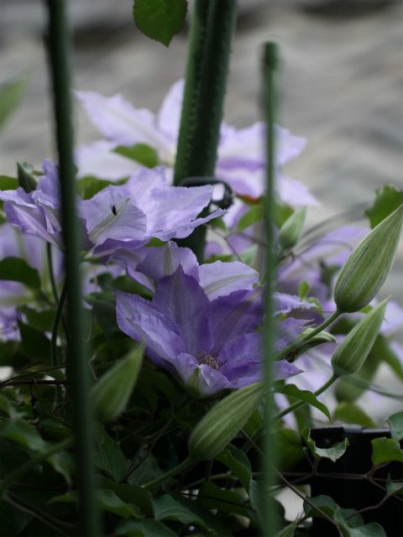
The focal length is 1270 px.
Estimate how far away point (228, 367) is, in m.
0.594
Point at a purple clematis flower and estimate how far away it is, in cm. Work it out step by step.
Pixel: (164, 141)
Edge pixels: (91, 119), (314, 198)
Size in the image = √((314 - 91)² + (198 - 119)²) = 237 px
True size ≈ 15.7 cm
Depth = focal length × true size / size in the image = 1270 × 15.7 / 237 = 84.1 cm
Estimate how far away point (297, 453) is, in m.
0.674
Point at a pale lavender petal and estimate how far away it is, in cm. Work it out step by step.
Pixel: (123, 122)
Edge pixels: (75, 94), (171, 148)
Size in the image = √((171 - 75)² + (148 - 94)²) = 110 px
True size ≈ 7.3 cm
Depth = focal length × true size / size in the image = 1270 × 7.3 / 110 = 84.3 cm
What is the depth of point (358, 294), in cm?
59.9
